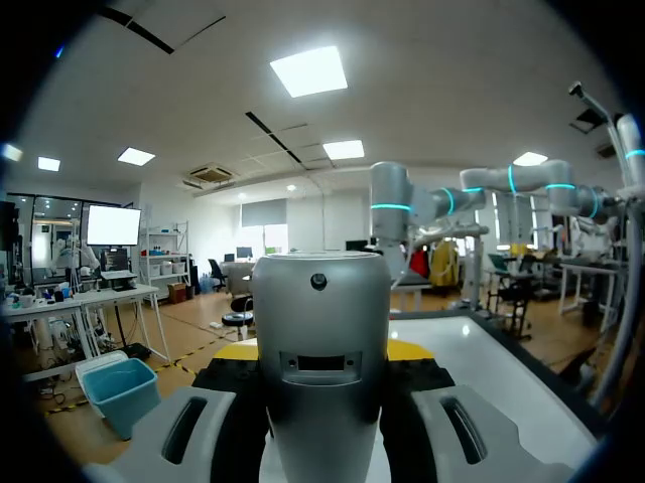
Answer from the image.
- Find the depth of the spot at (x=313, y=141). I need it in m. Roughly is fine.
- Depth: 2.92 m.
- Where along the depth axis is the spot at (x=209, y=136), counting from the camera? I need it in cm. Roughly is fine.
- The camera is 231 cm from the spot at (x=209, y=136).
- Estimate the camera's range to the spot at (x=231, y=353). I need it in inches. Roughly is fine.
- Maybe 3 in.
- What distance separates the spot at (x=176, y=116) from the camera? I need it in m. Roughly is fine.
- Maybe 1.65 m.
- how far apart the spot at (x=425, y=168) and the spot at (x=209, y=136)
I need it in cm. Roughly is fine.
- Approximately 378 cm.
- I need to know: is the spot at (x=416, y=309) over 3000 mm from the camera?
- No.
